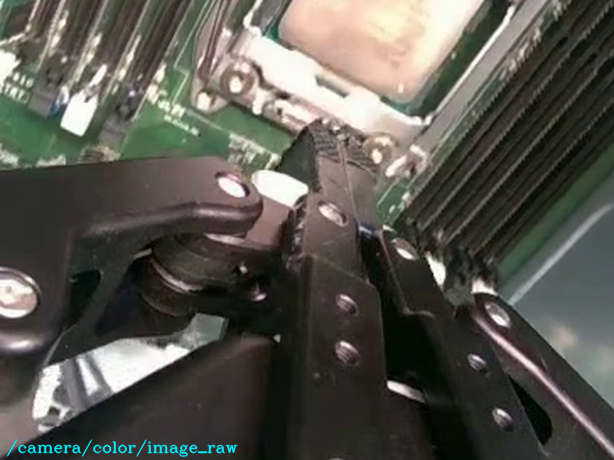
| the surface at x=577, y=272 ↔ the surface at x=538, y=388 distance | 4.2in |
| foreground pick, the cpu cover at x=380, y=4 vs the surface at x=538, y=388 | the surface at x=538, y=388 |
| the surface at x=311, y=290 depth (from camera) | 3.6in |
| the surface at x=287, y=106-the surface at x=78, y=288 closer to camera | the surface at x=78, y=288 |
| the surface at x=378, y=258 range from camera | 4.8in |
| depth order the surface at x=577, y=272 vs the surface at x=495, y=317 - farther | the surface at x=577, y=272 |
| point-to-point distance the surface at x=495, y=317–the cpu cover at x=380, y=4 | 3.5in |
